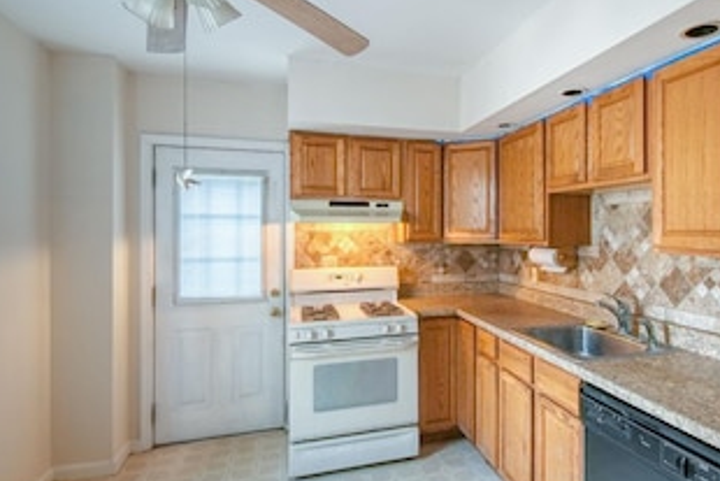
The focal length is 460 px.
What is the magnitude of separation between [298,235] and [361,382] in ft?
3.78

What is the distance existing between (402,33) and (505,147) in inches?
42.4

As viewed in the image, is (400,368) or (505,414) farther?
(400,368)

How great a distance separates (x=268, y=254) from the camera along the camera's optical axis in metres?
3.58

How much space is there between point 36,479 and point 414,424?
2105 millimetres

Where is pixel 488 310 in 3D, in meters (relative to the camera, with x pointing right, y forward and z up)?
(0.91, 2.99, -0.46)

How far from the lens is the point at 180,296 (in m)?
3.51

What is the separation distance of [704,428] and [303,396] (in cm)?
217

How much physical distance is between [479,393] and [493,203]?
1264 millimetres

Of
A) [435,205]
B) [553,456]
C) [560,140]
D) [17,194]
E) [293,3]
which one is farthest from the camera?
[435,205]

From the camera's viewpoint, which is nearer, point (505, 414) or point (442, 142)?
point (505, 414)

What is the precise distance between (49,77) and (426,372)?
2.90 metres

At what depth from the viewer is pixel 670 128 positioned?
1585 millimetres

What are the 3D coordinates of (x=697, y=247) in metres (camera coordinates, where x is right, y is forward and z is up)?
(1.24, 1.47, -0.03)

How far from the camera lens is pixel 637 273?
2187 mm

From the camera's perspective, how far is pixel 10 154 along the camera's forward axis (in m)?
2.73

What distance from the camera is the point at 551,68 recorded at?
1.95m

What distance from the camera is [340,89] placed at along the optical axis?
298cm

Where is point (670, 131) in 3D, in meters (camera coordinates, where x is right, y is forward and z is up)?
(1.22, 1.59, 0.43)

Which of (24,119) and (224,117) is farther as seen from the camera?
(224,117)

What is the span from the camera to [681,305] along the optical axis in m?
1.89

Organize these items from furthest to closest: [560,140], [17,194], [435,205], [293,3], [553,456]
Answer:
[435,205], [17,194], [560,140], [553,456], [293,3]

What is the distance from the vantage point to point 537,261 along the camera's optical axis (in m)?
2.78
